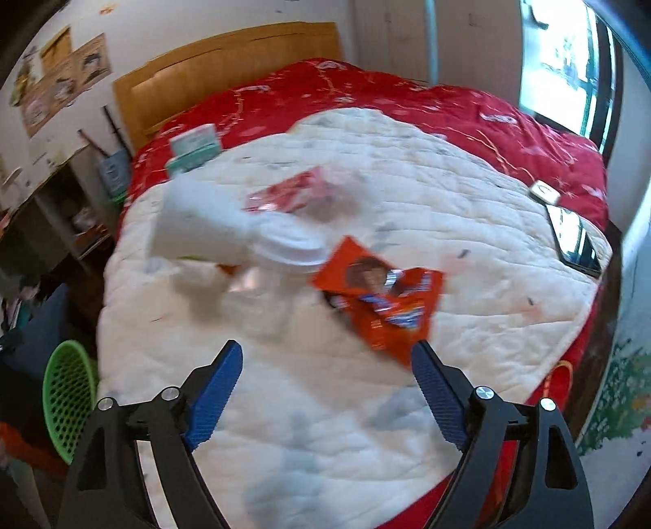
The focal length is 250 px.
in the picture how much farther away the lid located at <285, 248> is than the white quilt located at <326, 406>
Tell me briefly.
Looks like 4.9 centimetres.
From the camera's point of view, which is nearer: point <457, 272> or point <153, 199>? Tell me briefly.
Should be point <457, 272>.
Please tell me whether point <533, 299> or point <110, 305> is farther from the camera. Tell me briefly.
My answer is point <110, 305>.
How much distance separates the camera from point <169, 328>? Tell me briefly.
Its depth is about 20.9 centimetres.
